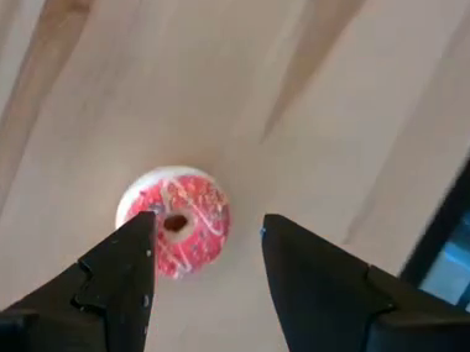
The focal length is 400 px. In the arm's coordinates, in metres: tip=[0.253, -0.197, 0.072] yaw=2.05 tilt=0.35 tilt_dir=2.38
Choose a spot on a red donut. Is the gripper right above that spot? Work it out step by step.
Red donut: pixel (176, 221)
Going straight down, the gripper lands at: (152, 172)
Gap right in the image ≈ 0.008 m
Gap up in the image ≈ -0.021 m
Image right, in the arm's axes = (cos(yaw), sin(yaw)) = (cos(2.05), sin(2.05)) = (-0.461, 0.887)
Image up, in the arm's axes = (-sin(yaw), cos(yaw)) = (-0.887, -0.461)
Move = gap right × image right + gap up × image up = 0.008 × (-0.461, 0.887) + (-0.021) × (-0.887, -0.461) = (0.015, 0.017) m
Goal = tip + move = (0.253, -0.197) + (0.015, 0.017) = (0.268, -0.180) m
Length of the move = √(0.015² + 0.017²) = 0.023 m
Lined up (within 0.02 m)? 0.023 ≥ 0.02, so no
